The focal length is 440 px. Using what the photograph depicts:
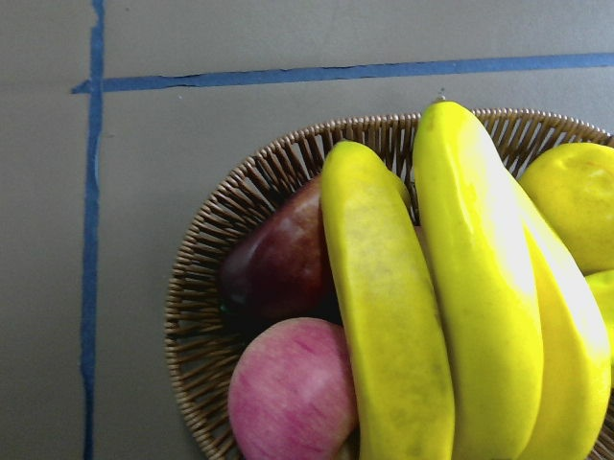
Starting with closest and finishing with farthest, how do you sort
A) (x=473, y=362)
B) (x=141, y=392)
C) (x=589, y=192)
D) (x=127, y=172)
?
(x=473, y=362) < (x=589, y=192) < (x=141, y=392) < (x=127, y=172)

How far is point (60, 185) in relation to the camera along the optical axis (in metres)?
0.304

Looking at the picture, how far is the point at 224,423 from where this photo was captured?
0.251 metres

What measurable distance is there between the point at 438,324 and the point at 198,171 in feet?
0.642

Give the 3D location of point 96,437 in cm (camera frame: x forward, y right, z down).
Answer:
(28.1, -13.5, 13.3)

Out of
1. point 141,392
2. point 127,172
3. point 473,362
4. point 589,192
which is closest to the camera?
point 473,362

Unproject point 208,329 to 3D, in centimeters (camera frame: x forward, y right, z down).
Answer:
(26.5, -5.9, 6.0)

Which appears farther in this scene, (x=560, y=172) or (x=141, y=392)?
(x=141, y=392)

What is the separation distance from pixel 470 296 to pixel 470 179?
49mm

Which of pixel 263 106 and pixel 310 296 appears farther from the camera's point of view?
pixel 263 106

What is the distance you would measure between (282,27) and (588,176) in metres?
0.222

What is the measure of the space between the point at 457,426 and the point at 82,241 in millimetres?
254

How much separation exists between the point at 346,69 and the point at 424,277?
187 mm

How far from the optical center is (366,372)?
17.8cm

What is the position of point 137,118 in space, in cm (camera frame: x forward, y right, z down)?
(31.1, -11.9, -7.7)

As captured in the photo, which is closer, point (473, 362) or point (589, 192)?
point (473, 362)

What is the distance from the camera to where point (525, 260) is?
0.183 meters

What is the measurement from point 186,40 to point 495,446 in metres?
0.310

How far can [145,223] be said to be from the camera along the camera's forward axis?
0.986 ft

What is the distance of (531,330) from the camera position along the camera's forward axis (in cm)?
17.6

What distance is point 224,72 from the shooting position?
0.315 meters

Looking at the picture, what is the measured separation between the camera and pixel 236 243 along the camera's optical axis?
0.821 ft

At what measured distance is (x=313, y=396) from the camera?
198 millimetres
